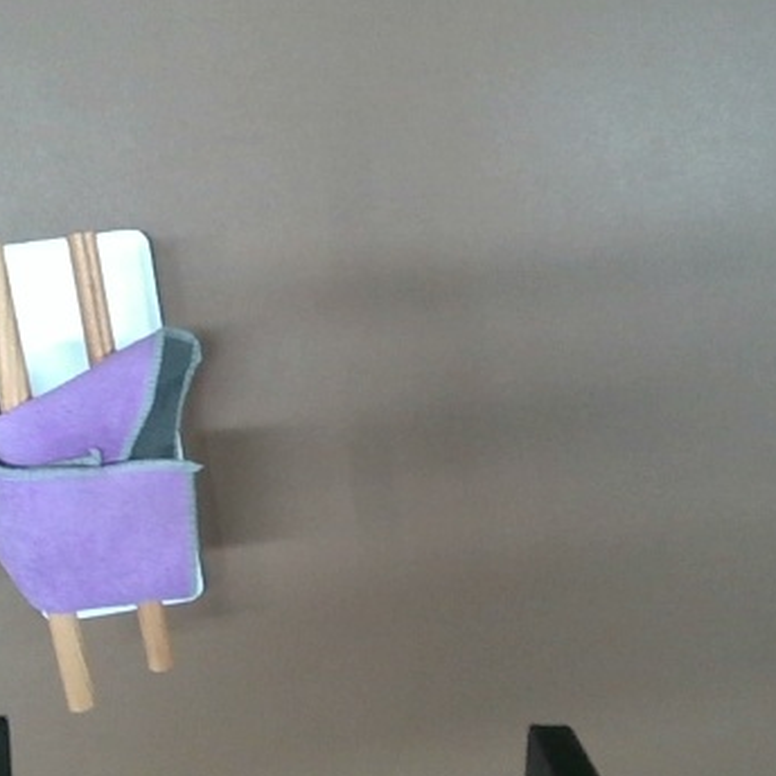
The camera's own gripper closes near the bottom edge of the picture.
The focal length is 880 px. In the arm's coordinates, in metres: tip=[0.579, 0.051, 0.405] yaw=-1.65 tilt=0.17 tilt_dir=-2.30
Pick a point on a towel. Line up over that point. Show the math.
Towel: pixel (82, 522)
Going straight down, the gripper lands at: (225, 418)
Gap right in the picture ≈ -0.072 m
Gap up in the picture ≈ -0.024 m
Picture right, in the arm's axes = (cos(yaw), sin(yaw)) = (cos(-1.65), sin(-1.65)) = (-0.079, -0.997)
Picture up, in the arm's axes = (-sin(yaw), cos(yaw)) = (0.997, -0.079)
Move = gap right × picture right + gap up × picture up = -0.072 × (-0.079, -0.997) + (-0.024) × (0.997, -0.079) = (-0.018, 0.074) m
Target = tip + move = (0.579, 0.051) + (-0.018, 0.074) = (0.561, 0.125) m
Distance to move = √((-0.018)² + 0.074²) = 0.076 m
Lined up before moving (within 0.02 m)? 0.076 ≥ 0.02, so no
